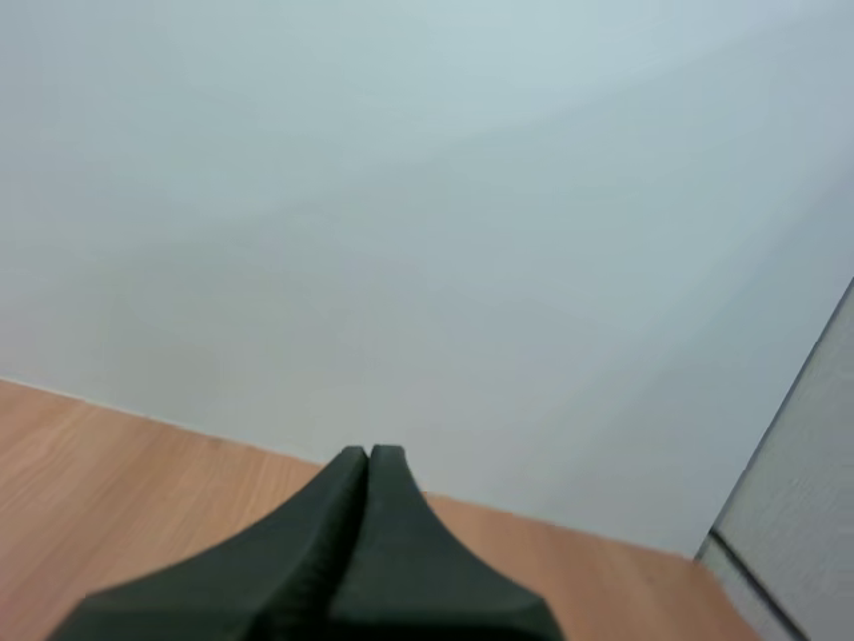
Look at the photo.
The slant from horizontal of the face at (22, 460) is 0°.
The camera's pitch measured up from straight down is 74°.
